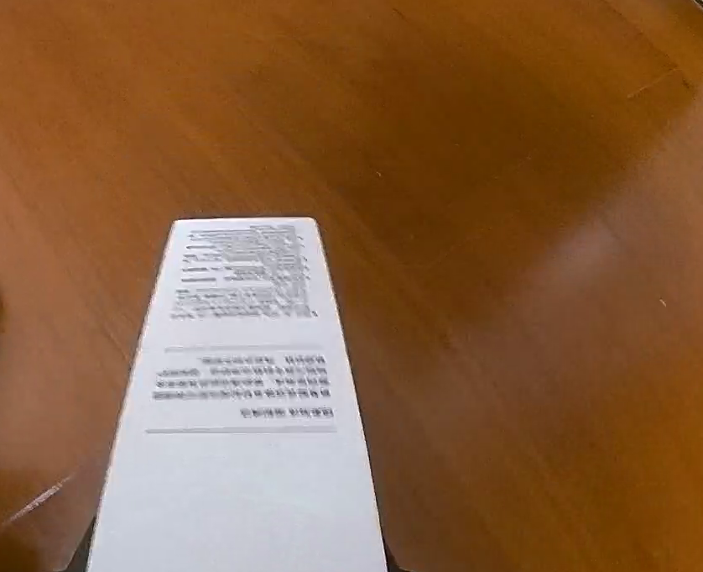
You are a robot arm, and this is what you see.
**Question:** Let me check the distance from the surface at column 442, row 233 to the surface at column 591, row 312.
**Answer:** around 8.3 centimeters

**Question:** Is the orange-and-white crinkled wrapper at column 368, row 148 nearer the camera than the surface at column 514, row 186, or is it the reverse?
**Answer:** I don't see the orange-and-white crinkled wrapper anywhere in the frame.

**Question:** tall white printed box visible? Reply YES or NO.
**Answer:** YES

**Question:** What's the distance from my viewpoint to the surface at column 352, row 56?
**Answer:** around 28.6 centimeters

